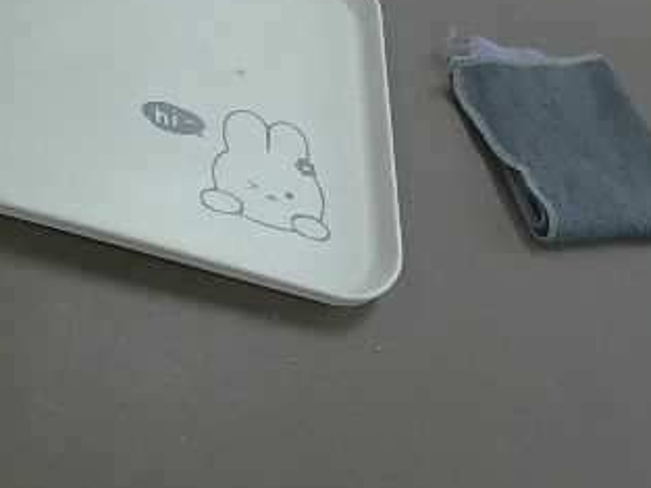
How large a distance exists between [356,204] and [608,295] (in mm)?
142

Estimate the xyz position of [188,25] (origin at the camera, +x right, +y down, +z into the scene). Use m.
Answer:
(-0.064, -0.101, 0.450)

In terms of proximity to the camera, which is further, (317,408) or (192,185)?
(192,185)

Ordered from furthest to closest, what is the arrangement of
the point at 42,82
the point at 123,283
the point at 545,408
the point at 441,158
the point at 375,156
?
the point at 441,158 → the point at 375,156 → the point at 545,408 → the point at 42,82 → the point at 123,283

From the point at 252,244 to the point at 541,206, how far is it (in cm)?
16.1

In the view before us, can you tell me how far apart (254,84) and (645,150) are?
0.24 meters

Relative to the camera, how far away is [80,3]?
1.395ft

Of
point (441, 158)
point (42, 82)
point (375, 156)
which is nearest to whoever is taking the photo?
point (42, 82)

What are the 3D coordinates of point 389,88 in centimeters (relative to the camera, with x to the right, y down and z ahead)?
(3.2, -7.9, 49.9)

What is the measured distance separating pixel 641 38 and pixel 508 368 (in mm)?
320

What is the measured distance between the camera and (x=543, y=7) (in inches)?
24.27

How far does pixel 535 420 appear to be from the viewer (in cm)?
41.8

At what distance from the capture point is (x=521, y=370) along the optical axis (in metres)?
0.43

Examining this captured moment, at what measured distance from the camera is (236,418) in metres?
0.35

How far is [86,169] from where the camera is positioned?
375 millimetres

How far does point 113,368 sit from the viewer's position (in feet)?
1.10

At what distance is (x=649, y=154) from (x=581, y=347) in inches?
5.99

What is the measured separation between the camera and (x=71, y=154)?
0.38m

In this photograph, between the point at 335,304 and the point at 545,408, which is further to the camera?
the point at 545,408

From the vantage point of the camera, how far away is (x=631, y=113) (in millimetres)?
572

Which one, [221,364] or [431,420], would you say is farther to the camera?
[431,420]

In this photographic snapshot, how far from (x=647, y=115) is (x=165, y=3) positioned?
1.017 feet

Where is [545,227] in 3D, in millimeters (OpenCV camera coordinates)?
(107, -8, 481)
